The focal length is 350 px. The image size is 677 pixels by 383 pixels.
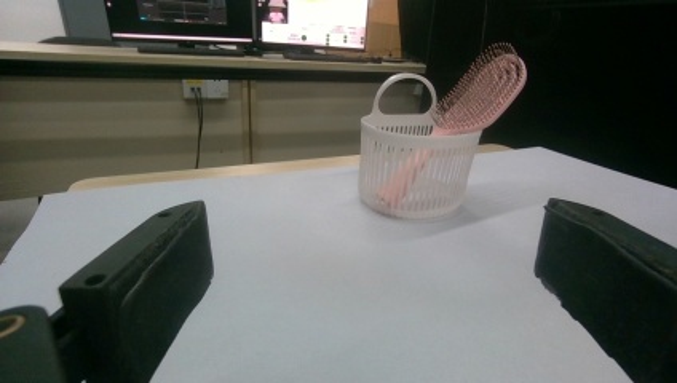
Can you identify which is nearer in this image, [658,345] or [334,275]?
[658,345]

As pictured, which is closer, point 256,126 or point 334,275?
point 334,275

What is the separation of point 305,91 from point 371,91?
0.325 metres

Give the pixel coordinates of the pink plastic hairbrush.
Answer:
[470, 90]

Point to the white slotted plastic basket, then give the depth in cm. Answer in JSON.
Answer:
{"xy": [415, 169], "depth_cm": 34.1}

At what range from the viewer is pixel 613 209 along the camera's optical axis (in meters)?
0.431

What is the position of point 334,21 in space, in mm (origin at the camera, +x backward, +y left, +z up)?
(-1797, 26, 885)

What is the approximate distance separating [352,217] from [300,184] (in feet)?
0.315

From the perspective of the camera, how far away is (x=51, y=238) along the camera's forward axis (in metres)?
0.294

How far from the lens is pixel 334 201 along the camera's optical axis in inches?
15.52

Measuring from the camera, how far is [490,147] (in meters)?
0.741

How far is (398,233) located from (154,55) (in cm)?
130.4

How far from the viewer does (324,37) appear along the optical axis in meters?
1.810

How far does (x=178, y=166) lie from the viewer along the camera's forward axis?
56.23 inches

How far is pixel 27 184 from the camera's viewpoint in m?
1.235

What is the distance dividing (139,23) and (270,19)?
22.50 inches

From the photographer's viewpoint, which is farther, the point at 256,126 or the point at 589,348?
the point at 256,126

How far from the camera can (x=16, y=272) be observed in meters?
0.254

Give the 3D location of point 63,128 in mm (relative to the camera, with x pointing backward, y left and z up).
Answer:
(-1212, 975, 223)
